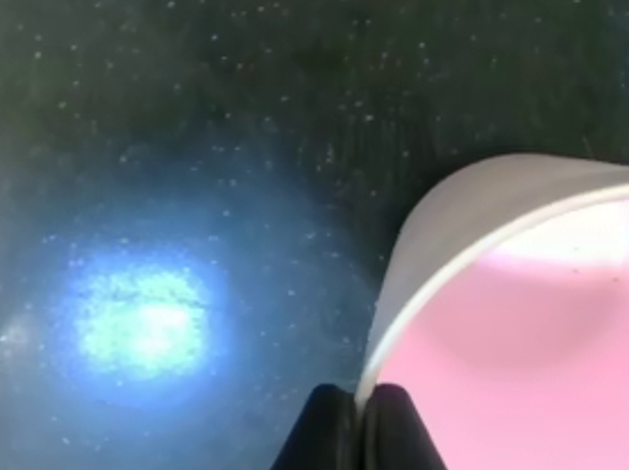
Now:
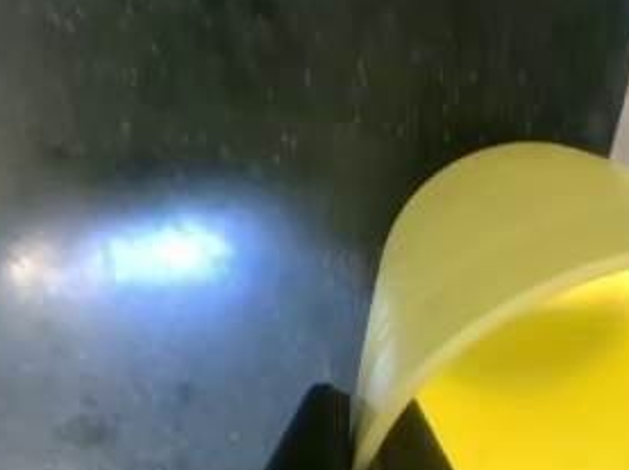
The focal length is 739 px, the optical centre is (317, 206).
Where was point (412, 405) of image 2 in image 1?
on the gripper
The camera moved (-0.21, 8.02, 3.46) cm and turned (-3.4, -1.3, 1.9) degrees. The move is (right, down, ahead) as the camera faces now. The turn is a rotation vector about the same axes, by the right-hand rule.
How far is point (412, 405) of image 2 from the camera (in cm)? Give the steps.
Same point in image 1: it moves with the camera, so can't triangulate
Depth by eye ≈ 9.0 cm
